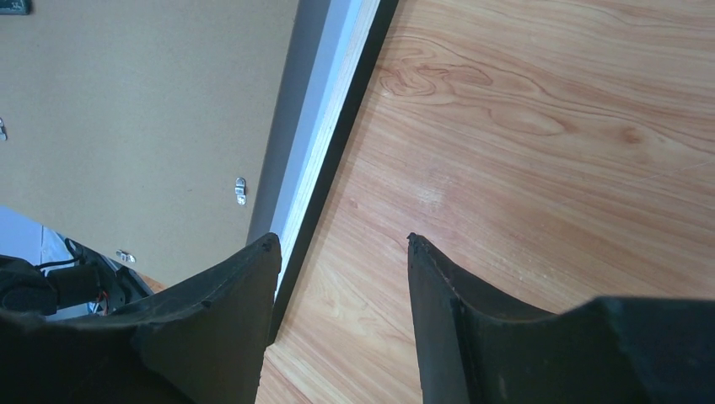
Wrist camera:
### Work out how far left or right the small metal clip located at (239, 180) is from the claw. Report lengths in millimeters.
Left: 88 millimetres

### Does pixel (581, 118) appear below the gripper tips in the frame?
No

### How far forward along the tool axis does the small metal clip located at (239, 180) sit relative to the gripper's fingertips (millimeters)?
Roughly 120 millimetres

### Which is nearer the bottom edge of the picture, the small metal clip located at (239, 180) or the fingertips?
The fingertips

